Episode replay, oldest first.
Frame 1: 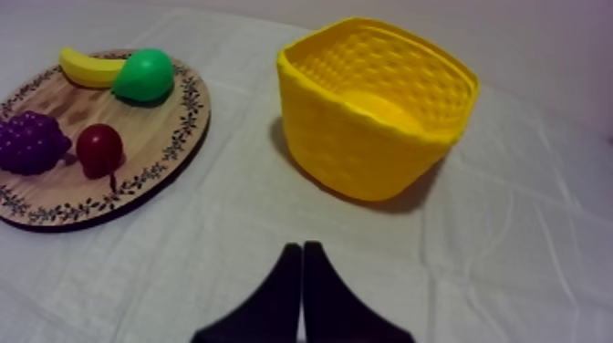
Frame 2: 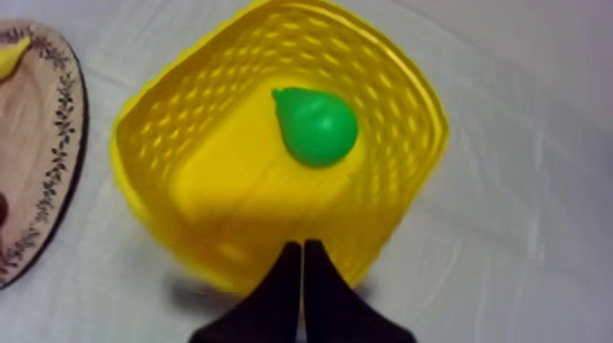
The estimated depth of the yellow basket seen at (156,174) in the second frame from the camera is 0.26 m.
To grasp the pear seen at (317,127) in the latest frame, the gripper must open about 0.06 m.
